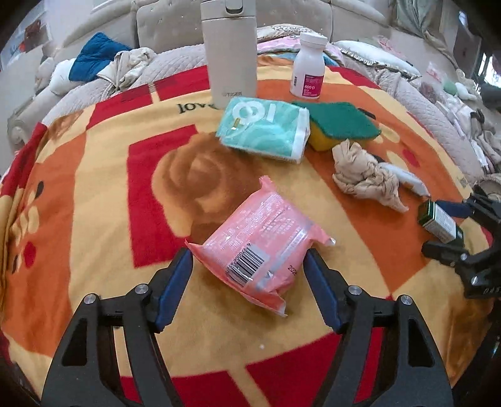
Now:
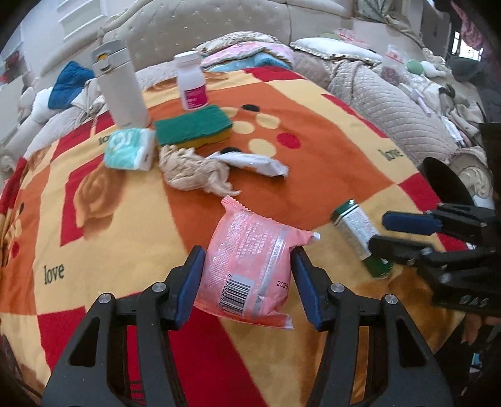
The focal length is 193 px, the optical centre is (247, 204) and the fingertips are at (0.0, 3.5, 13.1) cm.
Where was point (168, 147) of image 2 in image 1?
[348, 143]
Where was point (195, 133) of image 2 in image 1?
[356, 133]
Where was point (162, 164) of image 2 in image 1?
[345, 164]
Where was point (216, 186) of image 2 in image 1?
[399, 202]
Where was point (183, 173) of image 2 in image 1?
[371, 181]
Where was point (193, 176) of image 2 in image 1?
[383, 187]
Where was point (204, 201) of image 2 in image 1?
[380, 214]
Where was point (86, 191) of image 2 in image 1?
[180, 176]
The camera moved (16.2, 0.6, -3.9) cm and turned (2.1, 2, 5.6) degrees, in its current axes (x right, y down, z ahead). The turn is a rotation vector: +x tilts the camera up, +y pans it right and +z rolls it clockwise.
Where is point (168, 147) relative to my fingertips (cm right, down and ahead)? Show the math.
In image 1: (348, 143)
Lens distortion: too large to triangulate
Depth by eye ~ 18.9 cm
Right of the camera ~ -8.6 cm
Down from the camera ~ -6.2 cm
From the fingertips = (right, down, depth) - fingertips = (-8.6, -6.2, 18.9) - (0.0, 3.5, 13.1) = (-8.6, -9.7, 5.8) cm
Would the fingertips close on that exact spot? no
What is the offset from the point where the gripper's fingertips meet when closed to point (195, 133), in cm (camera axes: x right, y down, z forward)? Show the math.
In image 1: (356, 133)
Lens distortion: too large to triangulate
Depth by eye ~ 21.5 cm
Right of the camera ~ -6.3 cm
Down from the camera ~ -8.5 cm
From the fingertips = (right, down, depth) - fingertips = (-6.3, -8.5, 21.5) - (0.0, 3.5, 13.1) = (-6.3, -12.0, 8.4) cm
Would the fingertips close on that exact spot? no
